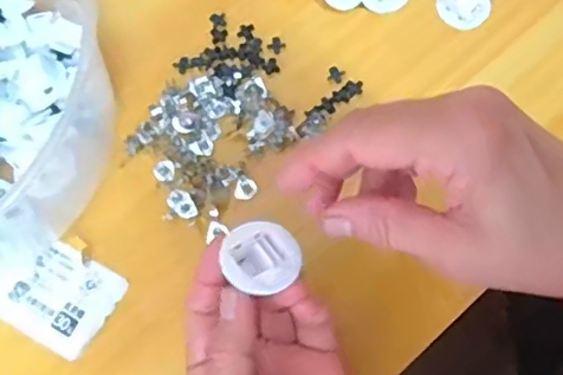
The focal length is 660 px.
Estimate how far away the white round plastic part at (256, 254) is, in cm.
28.1
